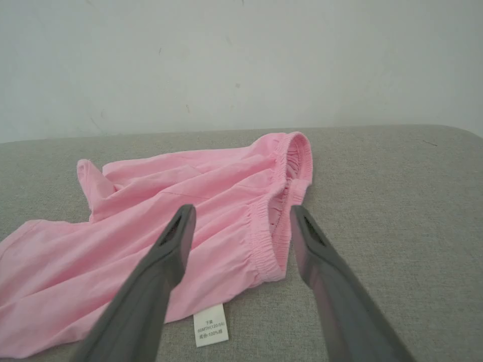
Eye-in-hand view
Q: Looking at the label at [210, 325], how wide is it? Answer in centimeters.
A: 2.6 cm
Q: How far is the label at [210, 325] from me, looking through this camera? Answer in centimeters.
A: 20.1 cm
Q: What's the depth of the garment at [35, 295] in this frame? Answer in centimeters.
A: 21.2 cm
